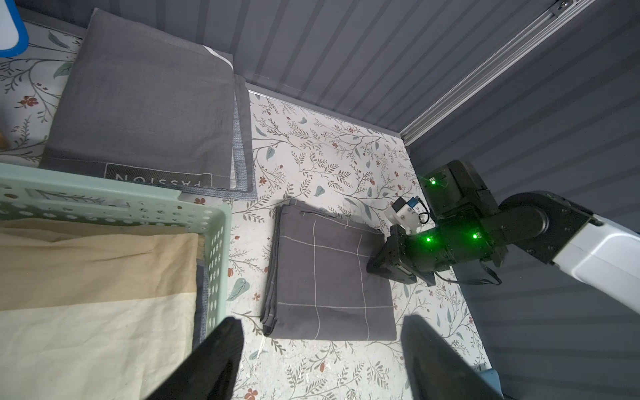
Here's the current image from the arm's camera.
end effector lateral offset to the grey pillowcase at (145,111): left 0.236 meters
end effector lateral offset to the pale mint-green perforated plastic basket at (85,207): left 0.226 meters
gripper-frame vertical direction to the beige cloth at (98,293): down
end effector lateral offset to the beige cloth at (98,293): left 0.192 meters
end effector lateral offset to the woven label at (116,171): left 0.236 meters
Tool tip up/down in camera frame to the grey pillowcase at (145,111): up
